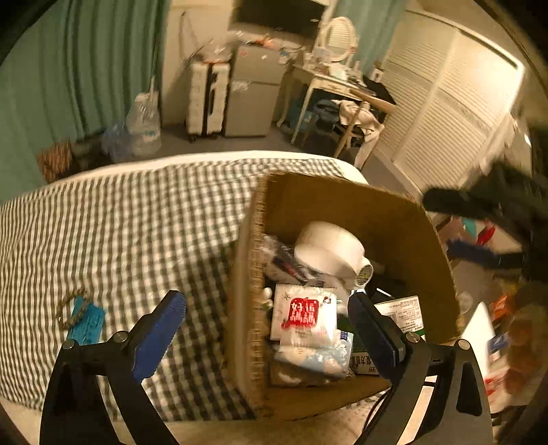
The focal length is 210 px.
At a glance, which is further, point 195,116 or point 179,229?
point 195,116

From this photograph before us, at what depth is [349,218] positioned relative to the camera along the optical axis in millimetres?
290

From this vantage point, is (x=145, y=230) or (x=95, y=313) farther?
(x=145, y=230)

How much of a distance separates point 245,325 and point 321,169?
421mm

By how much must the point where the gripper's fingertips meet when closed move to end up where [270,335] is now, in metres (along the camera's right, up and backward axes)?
(0.004, -0.063, -0.057)

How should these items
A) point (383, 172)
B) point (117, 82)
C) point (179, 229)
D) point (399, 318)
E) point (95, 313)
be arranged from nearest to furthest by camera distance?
point (399, 318), point (95, 313), point (179, 229), point (117, 82), point (383, 172)

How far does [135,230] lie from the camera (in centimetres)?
29.4

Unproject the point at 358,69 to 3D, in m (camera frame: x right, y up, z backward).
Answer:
(0.942, 1.679, -1.501)

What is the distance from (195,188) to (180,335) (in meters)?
0.242

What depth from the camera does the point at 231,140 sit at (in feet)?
5.134

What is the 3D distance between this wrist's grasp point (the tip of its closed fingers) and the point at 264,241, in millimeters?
130

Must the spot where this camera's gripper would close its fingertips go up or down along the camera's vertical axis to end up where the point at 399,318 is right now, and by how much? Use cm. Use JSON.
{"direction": "down", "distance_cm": 5.2}

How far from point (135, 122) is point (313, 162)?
4.056 ft

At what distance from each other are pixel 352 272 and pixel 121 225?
1.161ft

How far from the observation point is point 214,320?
0.841 ft

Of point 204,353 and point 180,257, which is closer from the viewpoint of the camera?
point 204,353

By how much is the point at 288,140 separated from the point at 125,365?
193.3 cm

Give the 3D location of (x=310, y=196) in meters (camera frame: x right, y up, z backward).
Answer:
(0.053, 0.046, -0.248)

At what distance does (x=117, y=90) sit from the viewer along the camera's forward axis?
44.38 inches

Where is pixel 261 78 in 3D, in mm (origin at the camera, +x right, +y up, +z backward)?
(-31, 1127, -1222)

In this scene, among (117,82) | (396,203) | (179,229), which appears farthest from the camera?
(117,82)

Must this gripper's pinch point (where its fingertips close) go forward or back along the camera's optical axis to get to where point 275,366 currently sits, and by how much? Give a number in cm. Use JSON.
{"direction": "forward", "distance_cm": 4.0}

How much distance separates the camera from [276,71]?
3.971ft

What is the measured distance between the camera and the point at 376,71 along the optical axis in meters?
1.526

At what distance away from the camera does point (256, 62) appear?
3.622 feet

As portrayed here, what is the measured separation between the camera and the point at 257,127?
5.242 feet

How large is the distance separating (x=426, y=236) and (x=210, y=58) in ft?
4.996
